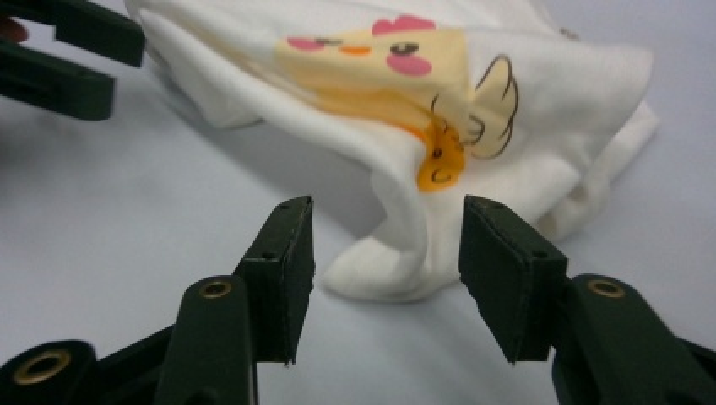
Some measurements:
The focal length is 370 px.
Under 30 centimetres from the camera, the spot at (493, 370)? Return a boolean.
True

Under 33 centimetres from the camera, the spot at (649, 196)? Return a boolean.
True

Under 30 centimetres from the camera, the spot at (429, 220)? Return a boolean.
True

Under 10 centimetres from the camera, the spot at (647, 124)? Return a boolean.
False

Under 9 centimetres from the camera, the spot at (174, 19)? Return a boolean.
False

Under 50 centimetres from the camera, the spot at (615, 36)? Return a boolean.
True

